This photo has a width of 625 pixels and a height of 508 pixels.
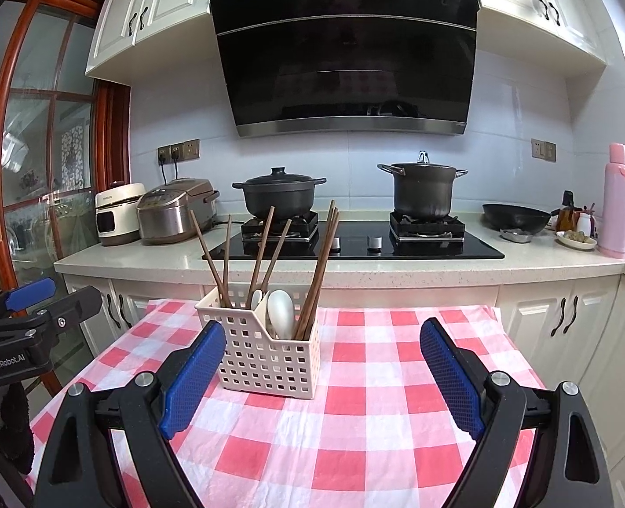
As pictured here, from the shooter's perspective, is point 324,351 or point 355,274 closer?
point 324,351

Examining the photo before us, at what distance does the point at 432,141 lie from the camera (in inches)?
38.90

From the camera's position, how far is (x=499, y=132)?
2.995ft

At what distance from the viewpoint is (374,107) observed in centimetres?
86.8

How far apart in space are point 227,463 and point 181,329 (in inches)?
14.13

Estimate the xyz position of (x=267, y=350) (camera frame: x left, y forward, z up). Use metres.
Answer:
(0.057, 0.322, -0.121)

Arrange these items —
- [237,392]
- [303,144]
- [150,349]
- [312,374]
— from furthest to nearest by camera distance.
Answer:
[303,144] > [150,349] > [237,392] > [312,374]

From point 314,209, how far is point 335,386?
86.8cm

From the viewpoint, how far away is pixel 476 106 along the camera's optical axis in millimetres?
899

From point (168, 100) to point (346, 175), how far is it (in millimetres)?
981

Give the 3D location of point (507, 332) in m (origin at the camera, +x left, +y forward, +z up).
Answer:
(-0.531, 0.580, -0.217)

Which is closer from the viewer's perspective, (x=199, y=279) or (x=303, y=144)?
(x=199, y=279)

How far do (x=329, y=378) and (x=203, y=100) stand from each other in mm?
1248

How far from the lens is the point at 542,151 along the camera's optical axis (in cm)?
88.6

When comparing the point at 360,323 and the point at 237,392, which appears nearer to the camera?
the point at 237,392

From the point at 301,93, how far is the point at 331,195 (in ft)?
1.454

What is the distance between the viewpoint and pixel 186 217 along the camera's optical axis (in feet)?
2.901

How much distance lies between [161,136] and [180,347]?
3.761 feet

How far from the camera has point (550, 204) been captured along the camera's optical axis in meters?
0.952

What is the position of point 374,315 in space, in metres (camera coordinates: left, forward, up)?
(-0.133, 0.566, -0.132)

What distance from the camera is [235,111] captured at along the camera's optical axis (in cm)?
92.3

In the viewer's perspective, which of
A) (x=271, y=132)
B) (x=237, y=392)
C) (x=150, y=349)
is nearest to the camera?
(x=237, y=392)

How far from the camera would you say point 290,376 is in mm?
332
